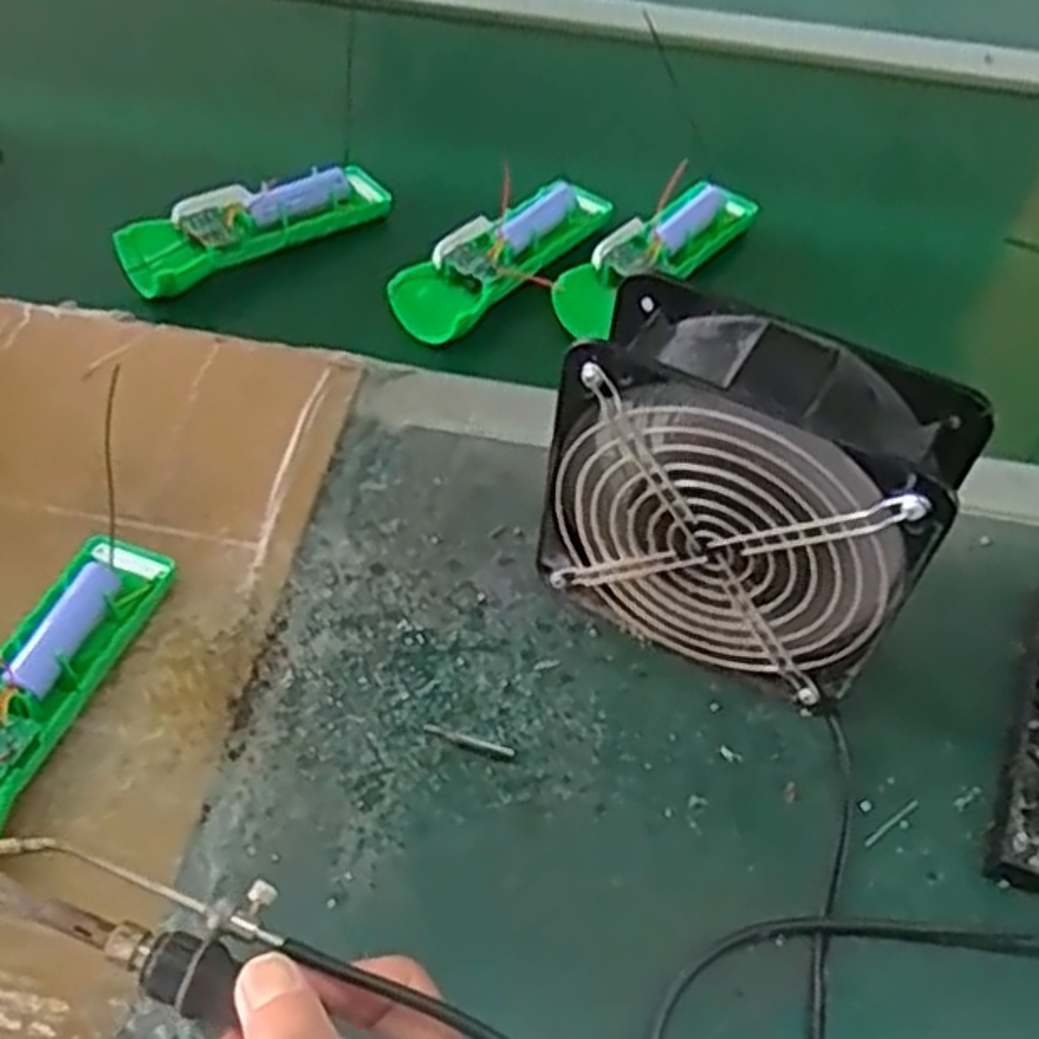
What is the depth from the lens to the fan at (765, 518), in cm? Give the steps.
Edge pixels: (557, 387), (943, 542)
True size across the line of sight ~ 17.3 cm
Size in pixels = sqrt((943 - 557)**2 + (542 - 387)**2) = 416 px
Focal length ~ 1080 px
Distance from the camera = focal length * true size / size in pixels = 1080 * 17.3 / 416 = 44.9 cm
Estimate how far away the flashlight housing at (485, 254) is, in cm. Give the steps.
Edge pixels: (404, 331), (588, 191)
True size across the line of sight ~ 13.7 cm
Size in pixels = sqrt((588 - 404)**2 + (331 - 191)**2) = 231 px
Distance from the camera = focal length * true size / size in pixels = 1080 * 13.7 / 231 = 64.1 cm
